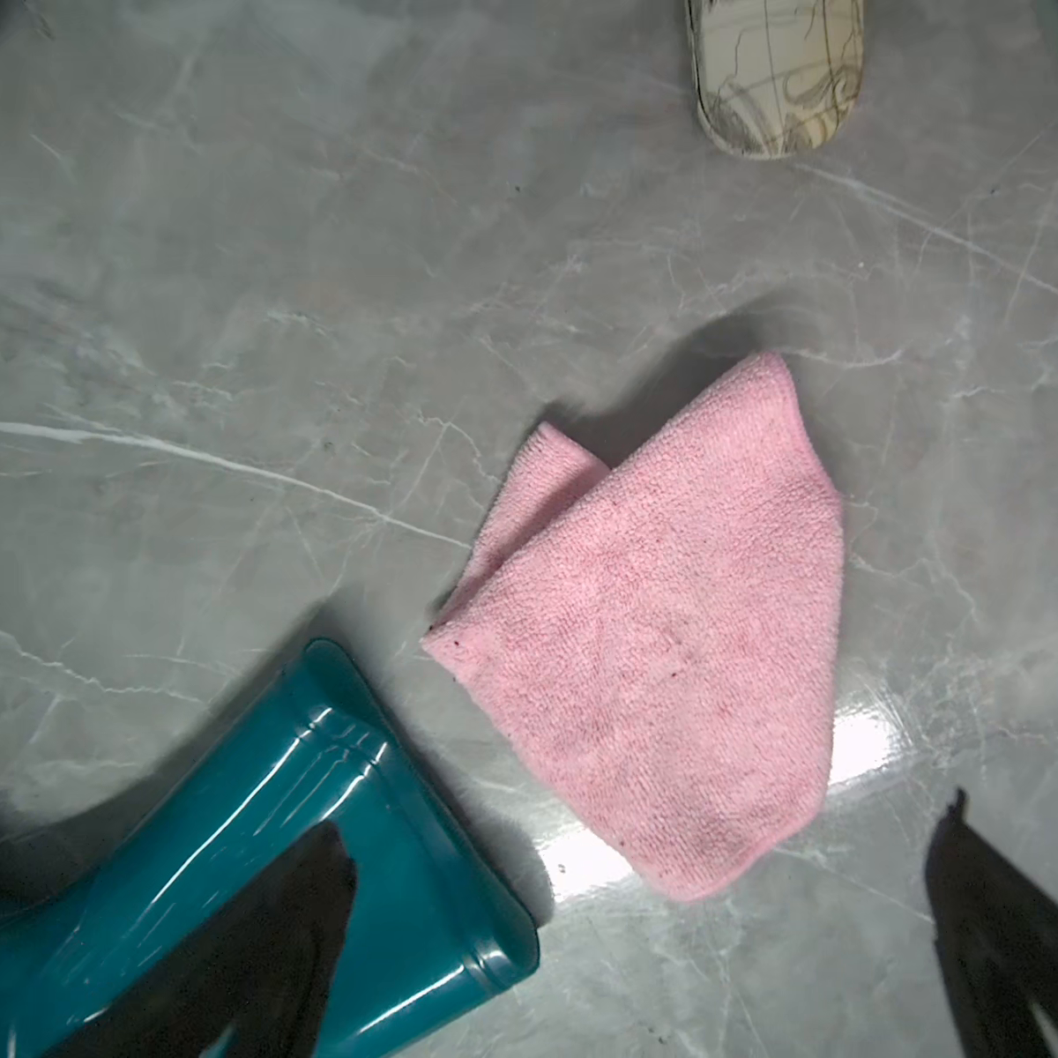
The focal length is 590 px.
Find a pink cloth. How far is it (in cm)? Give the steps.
Pixel: (636, 629)
Opposite edges: (537, 428), (829, 764)
Size in pixels = √((829 − 537)² + (764 − 428)²) = 445 px
Actual size ≈ 17.2 cm
Distance from the camera = focal length × actual size ÷ size in pixels = 590 × 17.2 ÷ 445 = 22.8 cm
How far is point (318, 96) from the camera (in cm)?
24.8
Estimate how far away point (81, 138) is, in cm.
25.9
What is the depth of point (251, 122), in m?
0.252
